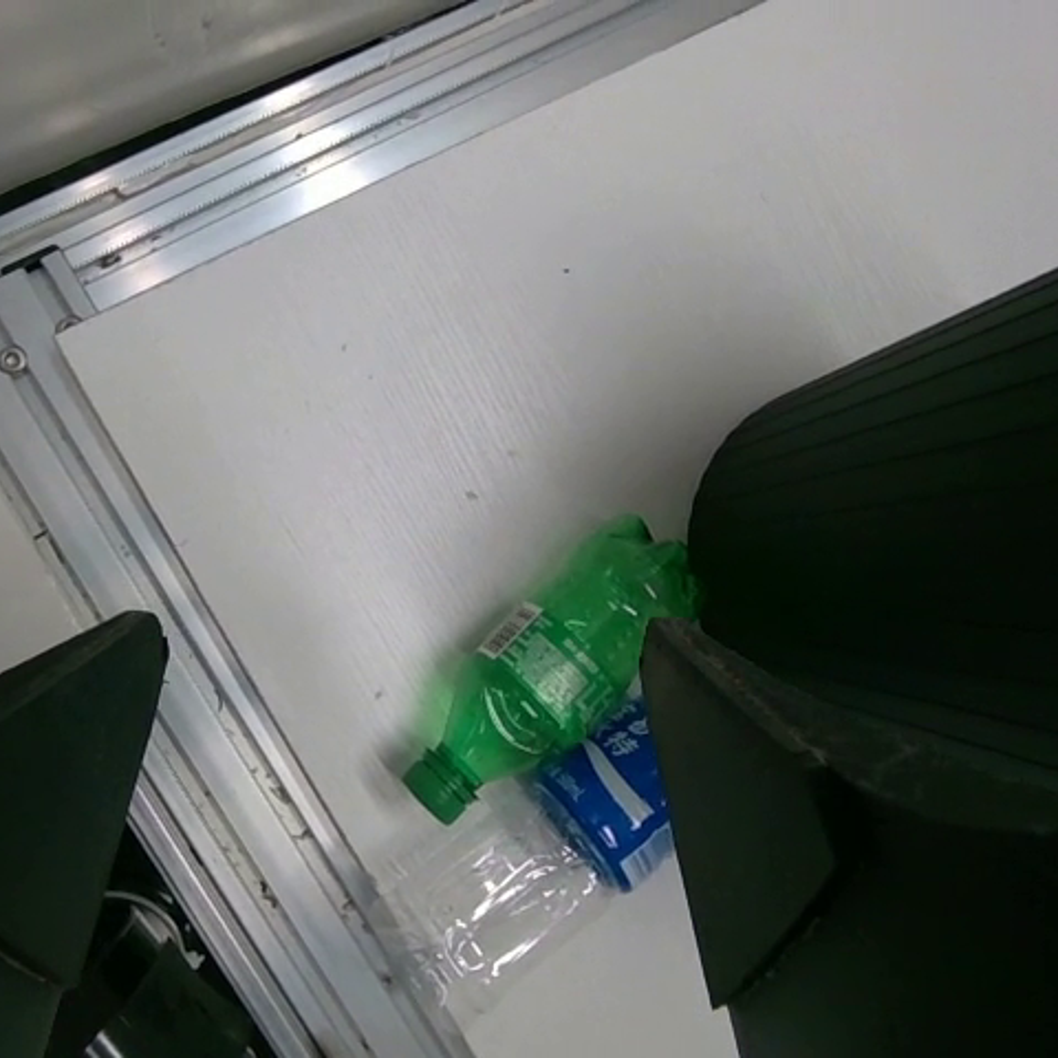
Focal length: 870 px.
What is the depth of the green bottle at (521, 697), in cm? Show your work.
True size ≈ 16.0 cm
Opposite edges: (414, 796), (683, 551)
Size in the image = √((683 − 414)² + (796 − 551)²) = 364 px
Depth = focal length × true size ÷ size in the image = 870 × 16.0 ÷ 364 = 38.2 cm
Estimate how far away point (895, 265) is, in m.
0.482
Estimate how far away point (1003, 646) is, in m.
0.242
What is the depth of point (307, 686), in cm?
40.0
